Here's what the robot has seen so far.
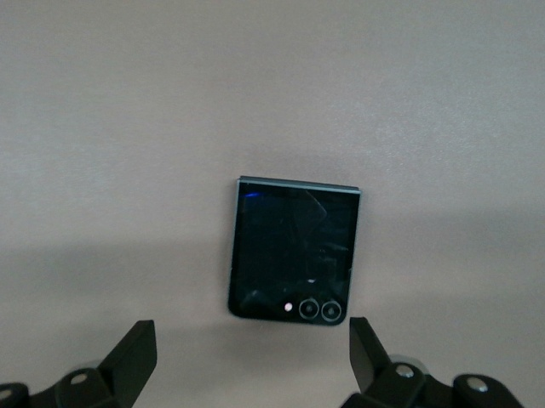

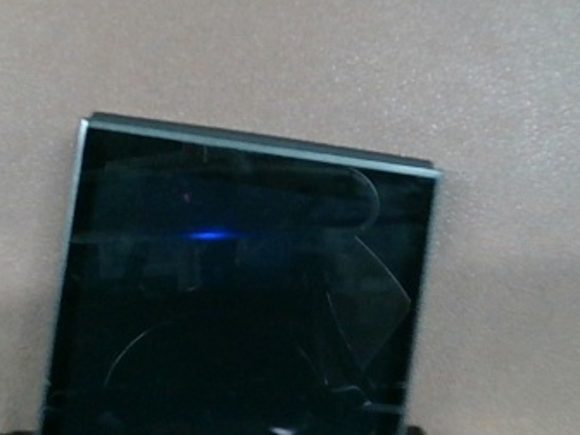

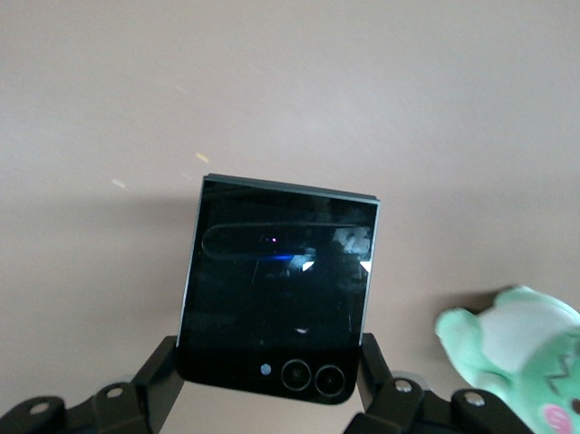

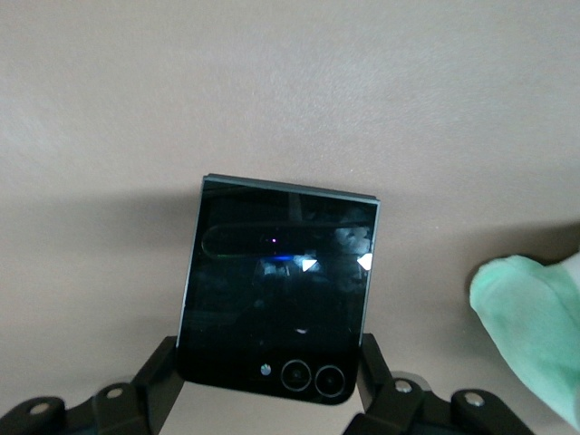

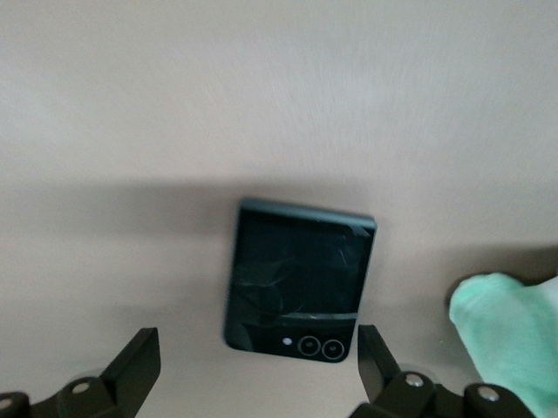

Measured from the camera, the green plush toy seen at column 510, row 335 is 14.1 centimeters away.
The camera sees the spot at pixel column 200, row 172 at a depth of 18.0 centimeters.
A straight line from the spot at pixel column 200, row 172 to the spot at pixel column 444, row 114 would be 13.1 centimeters long.
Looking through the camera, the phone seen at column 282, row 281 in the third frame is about 13.4 centimeters away.
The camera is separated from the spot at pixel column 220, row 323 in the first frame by 20.2 centimeters.
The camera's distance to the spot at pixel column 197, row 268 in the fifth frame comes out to 18.9 centimeters.
